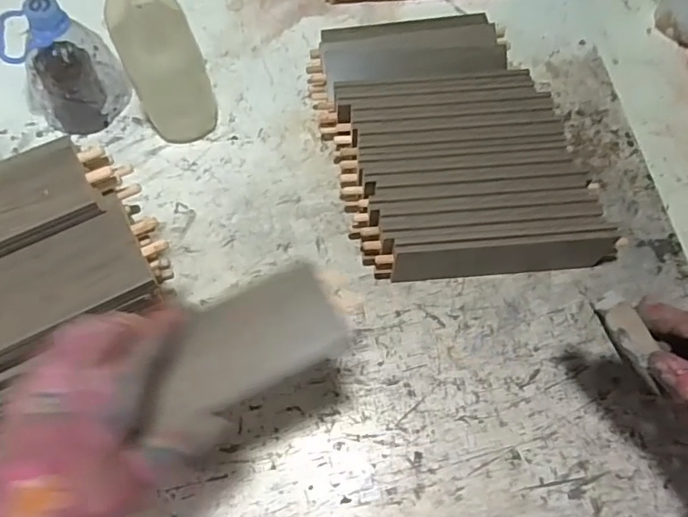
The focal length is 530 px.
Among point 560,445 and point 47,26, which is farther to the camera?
point 47,26

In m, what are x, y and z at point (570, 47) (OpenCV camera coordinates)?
(0.287, -0.266, 0.688)

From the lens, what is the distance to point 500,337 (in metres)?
0.51

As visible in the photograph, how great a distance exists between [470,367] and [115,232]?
32.4cm

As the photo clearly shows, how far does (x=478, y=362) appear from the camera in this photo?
1.616 feet

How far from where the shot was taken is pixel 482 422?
1.540 ft

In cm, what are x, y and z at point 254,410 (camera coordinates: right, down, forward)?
(-8.1, 13.8, 47.5)

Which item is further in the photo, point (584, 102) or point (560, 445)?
point (584, 102)

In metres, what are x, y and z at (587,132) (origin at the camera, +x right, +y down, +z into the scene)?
(0.283, -0.146, 0.626)

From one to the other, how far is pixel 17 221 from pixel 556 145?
471 mm

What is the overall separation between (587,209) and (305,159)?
29.3cm

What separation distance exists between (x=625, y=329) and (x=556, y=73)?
415 millimetres

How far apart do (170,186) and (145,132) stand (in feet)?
0.27

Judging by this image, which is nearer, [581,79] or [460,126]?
[460,126]

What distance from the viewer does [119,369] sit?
28.8 centimetres

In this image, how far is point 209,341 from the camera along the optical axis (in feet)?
1.08

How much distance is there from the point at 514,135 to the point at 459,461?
1.044 ft

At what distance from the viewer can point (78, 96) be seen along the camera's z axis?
563mm

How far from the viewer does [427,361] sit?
1.619 ft

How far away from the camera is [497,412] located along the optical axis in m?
0.47

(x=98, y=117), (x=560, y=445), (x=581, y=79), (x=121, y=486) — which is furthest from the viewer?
(x=581, y=79)

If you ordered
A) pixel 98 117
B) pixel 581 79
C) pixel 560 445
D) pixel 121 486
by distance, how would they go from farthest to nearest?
1. pixel 581 79
2. pixel 98 117
3. pixel 560 445
4. pixel 121 486

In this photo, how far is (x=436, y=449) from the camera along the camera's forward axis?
45.9 cm
